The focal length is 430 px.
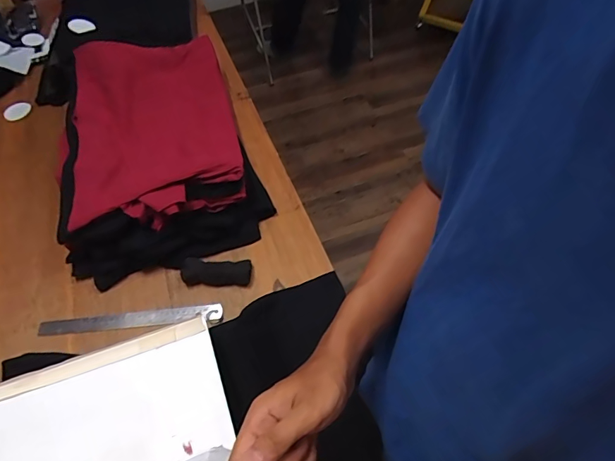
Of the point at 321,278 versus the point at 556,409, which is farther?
the point at 321,278

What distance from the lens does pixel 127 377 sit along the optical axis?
546 millimetres

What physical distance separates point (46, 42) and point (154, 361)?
112.4 centimetres

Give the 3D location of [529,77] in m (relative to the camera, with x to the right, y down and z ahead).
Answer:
(0.147, -0.102, 0.283)

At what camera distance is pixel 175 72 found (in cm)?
100.3

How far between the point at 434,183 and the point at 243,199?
18.02 inches

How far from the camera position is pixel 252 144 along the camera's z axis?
993 mm

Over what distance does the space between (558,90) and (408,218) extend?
229mm

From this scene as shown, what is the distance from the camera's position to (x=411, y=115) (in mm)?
2159

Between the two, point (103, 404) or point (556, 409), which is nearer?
point (556, 409)

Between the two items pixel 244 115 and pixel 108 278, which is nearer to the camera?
pixel 108 278

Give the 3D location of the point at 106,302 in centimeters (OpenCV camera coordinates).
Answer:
(-36.9, 13.2, 78.0)

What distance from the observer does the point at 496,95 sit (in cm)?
30.8

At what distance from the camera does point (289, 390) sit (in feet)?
1.183

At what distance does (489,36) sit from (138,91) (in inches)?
34.29

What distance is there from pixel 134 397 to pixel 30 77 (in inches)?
39.25

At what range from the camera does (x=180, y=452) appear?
492 millimetres

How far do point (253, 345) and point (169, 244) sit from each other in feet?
0.846

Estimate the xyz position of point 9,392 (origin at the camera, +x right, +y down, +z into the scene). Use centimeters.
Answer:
(-37.4, 20.4, 53.4)

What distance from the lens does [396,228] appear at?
0.474m

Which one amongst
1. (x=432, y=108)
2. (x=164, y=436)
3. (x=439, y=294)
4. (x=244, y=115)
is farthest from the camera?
(x=244, y=115)

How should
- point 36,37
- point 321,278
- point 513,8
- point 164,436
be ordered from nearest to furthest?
point 513,8, point 164,436, point 321,278, point 36,37

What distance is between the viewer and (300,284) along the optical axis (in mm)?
789
